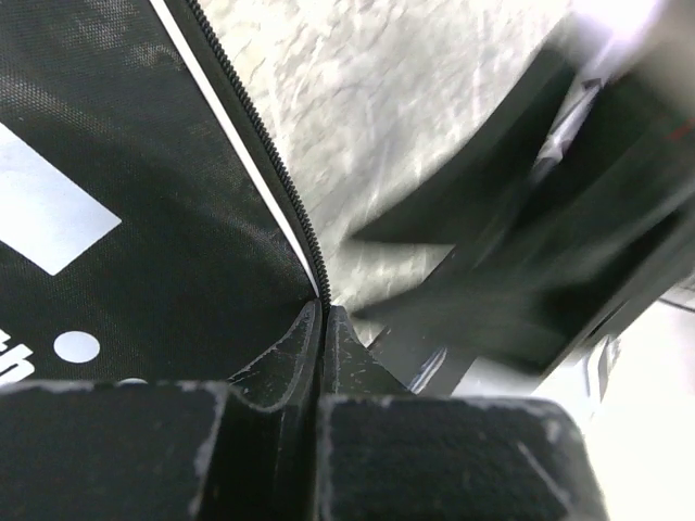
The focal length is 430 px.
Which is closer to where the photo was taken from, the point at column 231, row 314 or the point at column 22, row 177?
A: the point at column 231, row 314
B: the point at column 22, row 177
B

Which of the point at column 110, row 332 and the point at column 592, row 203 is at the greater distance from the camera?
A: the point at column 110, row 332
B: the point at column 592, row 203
A

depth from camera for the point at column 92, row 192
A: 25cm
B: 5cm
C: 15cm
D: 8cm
C

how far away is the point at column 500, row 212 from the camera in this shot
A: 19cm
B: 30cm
A

